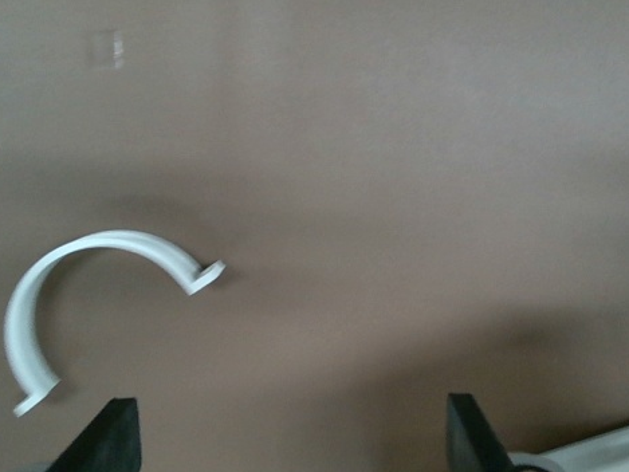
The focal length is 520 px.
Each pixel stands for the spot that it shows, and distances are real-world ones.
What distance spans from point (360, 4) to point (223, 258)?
229 mm

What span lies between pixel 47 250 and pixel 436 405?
0.354 metres

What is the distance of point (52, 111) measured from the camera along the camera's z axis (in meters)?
0.402

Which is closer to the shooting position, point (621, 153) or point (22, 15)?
point (22, 15)

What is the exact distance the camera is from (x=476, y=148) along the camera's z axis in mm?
418

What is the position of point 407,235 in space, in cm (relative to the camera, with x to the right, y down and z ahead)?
(7.7, -0.1, 43.1)

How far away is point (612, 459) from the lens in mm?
458

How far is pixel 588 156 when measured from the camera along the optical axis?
422 millimetres

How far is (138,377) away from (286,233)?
0.577ft

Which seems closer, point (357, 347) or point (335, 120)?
point (335, 120)

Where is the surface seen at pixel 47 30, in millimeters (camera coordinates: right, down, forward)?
(-202, -156, 389)

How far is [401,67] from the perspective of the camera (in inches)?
15.86

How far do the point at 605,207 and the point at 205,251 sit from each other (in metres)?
0.337

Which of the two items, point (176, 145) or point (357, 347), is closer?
point (176, 145)

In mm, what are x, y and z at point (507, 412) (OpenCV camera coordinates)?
(173, 158, 467)

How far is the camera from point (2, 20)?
387mm

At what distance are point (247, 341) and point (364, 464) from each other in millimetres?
156

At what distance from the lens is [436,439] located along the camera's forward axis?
470 millimetres

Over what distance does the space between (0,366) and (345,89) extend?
14.38 inches

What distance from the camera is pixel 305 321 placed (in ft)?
1.454

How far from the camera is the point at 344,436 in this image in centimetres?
46.6
